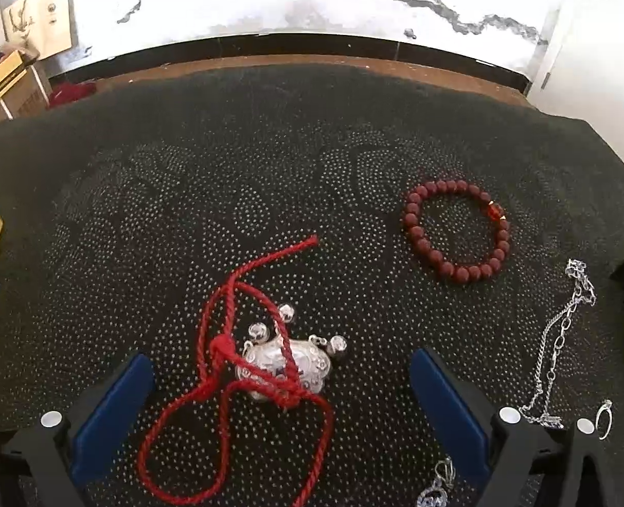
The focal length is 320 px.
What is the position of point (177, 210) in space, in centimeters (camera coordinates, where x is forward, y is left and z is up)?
(14.4, 6.6, 2.2)

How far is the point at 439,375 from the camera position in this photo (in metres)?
0.090

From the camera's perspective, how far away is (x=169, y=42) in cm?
104.0

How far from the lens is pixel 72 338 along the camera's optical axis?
10.5cm

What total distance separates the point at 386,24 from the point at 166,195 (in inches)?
55.90

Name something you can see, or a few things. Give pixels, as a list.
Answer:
- red cord (226, 391)

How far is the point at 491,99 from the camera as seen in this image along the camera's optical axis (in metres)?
0.250

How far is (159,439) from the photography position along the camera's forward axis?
90 mm

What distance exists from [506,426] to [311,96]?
0.219 metres

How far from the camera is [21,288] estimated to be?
0.367ft

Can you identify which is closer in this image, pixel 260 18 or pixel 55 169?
pixel 55 169

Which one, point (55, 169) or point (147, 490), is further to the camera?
point (55, 169)

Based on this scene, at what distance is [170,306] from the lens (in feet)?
0.388

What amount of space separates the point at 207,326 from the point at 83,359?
0.190 feet

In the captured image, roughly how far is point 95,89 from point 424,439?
62.04 inches

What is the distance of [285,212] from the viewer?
0.485 ft

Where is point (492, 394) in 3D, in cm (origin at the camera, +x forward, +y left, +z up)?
(10.9, -7.8, -5.8)

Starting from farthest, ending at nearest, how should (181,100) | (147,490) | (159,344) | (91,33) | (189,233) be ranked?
1. (91,33)
2. (181,100)
3. (189,233)
4. (159,344)
5. (147,490)
